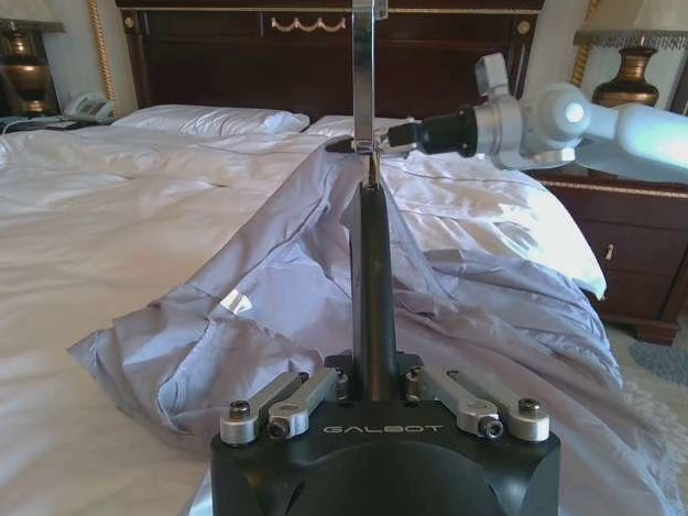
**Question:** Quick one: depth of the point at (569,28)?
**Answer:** Roughly 162.8 cm.

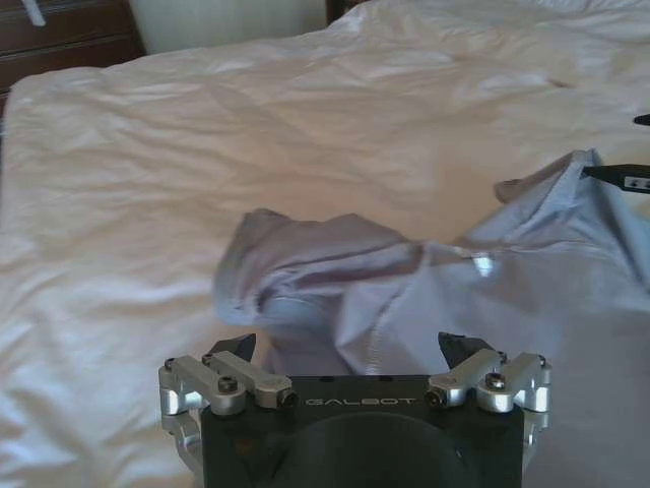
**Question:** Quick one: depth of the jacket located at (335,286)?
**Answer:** Roughly 28.7 cm.

